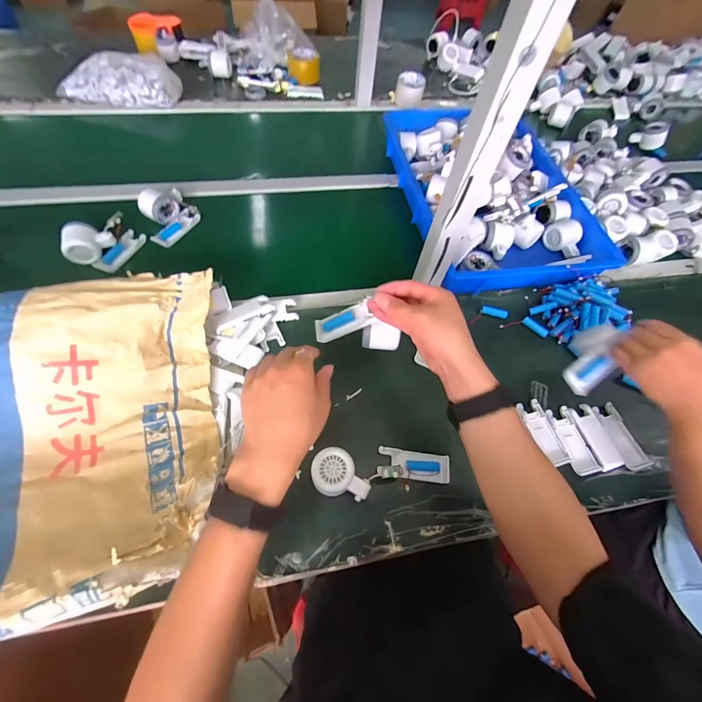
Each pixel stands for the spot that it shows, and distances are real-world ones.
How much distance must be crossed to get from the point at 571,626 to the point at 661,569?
50.3cm

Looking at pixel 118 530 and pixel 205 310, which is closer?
pixel 118 530

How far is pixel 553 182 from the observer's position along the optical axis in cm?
79.3

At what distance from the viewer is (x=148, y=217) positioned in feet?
2.275

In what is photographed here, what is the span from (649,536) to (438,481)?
0.477 meters

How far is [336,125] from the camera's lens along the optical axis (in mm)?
1013

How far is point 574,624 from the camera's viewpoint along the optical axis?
296mm

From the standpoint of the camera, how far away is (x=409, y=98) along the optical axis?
1037mm

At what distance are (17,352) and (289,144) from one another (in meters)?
0.916

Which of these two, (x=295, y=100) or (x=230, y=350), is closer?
(x=230, y=350)

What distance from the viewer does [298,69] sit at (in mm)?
1025

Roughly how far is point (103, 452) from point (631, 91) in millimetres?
1891

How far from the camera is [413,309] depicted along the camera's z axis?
1.286ft

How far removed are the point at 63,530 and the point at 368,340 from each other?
1.400 feet

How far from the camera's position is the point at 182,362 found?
1.656 feet

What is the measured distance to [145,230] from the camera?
2.334 ft

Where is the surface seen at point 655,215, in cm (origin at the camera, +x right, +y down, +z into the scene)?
(72.2, -32.1, 79.2)

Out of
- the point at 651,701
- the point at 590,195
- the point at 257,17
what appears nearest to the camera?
the point at 651,701

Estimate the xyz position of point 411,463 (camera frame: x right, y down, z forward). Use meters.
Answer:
(0.090, 0.169, 0.499)

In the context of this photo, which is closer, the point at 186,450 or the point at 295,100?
the point at 186,450

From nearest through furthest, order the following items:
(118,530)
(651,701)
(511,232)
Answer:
(651,701) < (118,530) < (511,232)

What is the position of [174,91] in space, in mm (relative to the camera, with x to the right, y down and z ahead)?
(-486, -716, 921)

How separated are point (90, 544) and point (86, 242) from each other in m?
0.540
